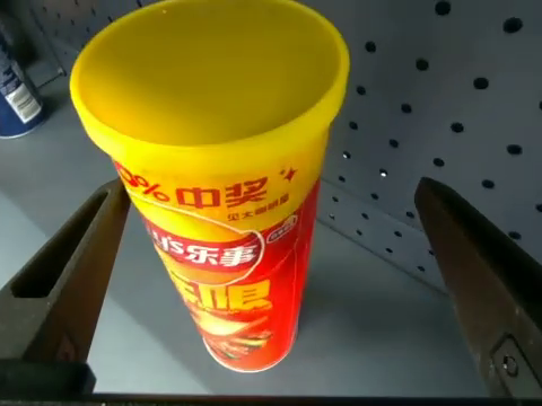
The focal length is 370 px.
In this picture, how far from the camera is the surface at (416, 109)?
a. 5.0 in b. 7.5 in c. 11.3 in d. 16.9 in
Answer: b. 7.5 in
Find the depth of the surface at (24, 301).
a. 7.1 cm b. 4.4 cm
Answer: a. 7.1 cm
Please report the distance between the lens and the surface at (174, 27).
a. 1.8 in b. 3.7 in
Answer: b. 3.7 in
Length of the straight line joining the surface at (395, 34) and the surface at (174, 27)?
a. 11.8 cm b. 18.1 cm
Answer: a. 11.8 cm
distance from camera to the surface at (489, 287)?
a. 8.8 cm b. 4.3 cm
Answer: a. 8.8 cm
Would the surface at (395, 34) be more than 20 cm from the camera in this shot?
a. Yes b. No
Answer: b. No
